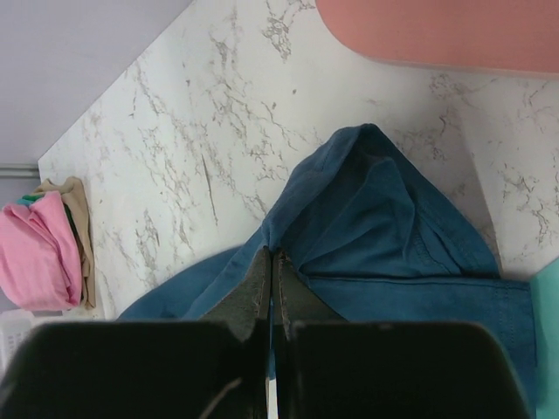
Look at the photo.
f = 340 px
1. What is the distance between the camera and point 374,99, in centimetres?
28.2
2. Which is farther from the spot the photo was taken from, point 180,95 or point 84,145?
point 84,145
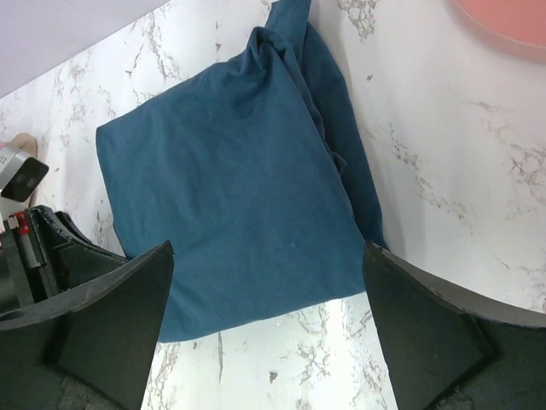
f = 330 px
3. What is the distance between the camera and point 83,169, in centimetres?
44.1
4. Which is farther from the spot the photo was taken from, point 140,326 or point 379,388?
point 379,388
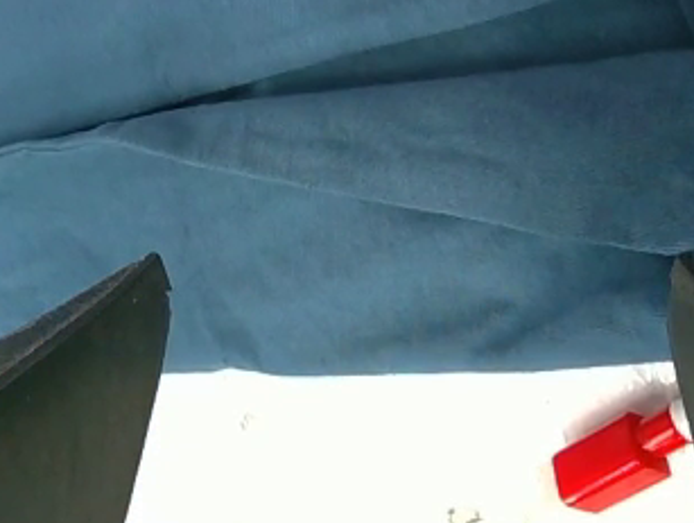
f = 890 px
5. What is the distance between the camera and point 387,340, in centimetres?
23.2
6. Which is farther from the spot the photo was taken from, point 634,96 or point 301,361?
point 301,361
